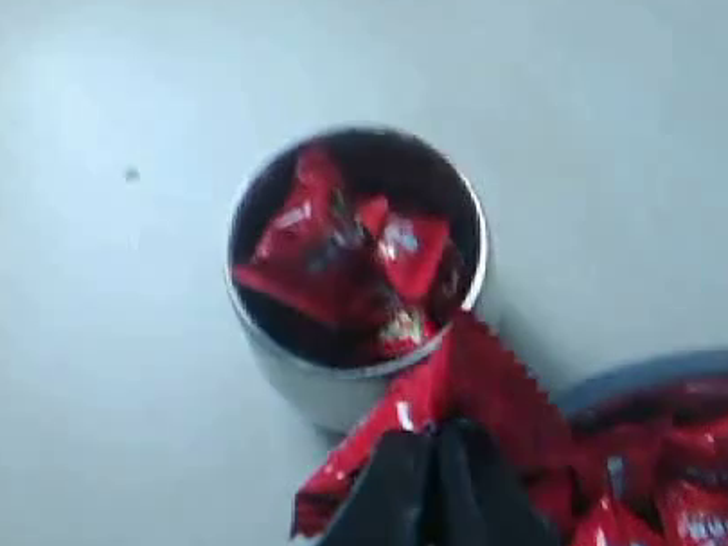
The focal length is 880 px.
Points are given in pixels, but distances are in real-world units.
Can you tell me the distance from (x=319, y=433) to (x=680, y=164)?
15.2 centimetres

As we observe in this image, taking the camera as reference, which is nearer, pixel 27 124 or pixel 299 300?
pixel 299 300

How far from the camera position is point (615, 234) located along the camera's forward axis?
292 mm

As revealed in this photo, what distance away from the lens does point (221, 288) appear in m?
0.30

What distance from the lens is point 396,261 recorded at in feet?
0.75

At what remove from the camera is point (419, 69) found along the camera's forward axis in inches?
12.78

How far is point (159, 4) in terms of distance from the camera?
1.141ft

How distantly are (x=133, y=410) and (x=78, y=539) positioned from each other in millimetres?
40

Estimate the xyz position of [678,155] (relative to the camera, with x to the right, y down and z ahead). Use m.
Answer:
(0.109, -0.041, 0.300)

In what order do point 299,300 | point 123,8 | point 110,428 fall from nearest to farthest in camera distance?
point 299,300 → point 110,428 → point 123,8

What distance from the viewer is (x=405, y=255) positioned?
0.750ft

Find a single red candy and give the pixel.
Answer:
[462, 383]

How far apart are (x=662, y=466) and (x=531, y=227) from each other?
9.3cm

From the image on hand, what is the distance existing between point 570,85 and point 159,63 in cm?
15.3

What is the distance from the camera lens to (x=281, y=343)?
22.4 centimetres

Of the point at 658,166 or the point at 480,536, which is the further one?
the point at 658,166

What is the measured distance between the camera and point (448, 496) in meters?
0.10

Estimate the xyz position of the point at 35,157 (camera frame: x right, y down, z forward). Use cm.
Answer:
(-11.6, -4.2, 32.8)
